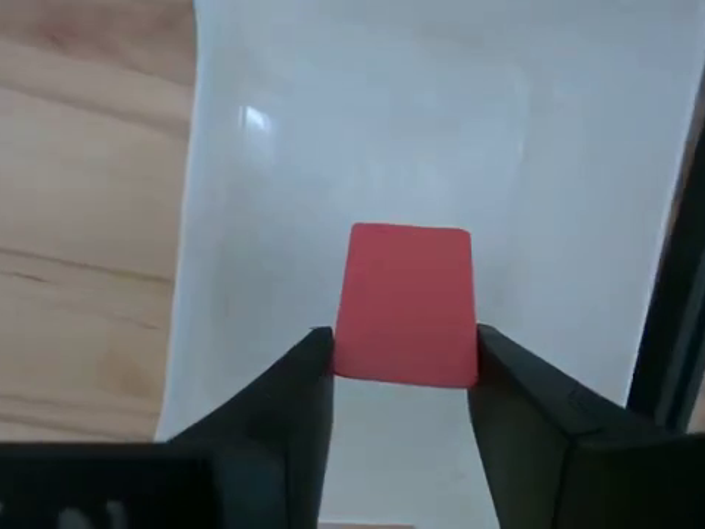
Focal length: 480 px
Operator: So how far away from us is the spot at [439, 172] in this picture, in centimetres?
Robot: 20.6 cm
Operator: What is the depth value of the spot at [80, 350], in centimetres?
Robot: 19.6 cm
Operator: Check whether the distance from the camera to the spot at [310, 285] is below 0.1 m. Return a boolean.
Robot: false
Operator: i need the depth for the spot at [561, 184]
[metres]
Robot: 0.215 m
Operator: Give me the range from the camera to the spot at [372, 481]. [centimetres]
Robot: 22.5 cm
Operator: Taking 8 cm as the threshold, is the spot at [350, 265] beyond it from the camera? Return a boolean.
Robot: true
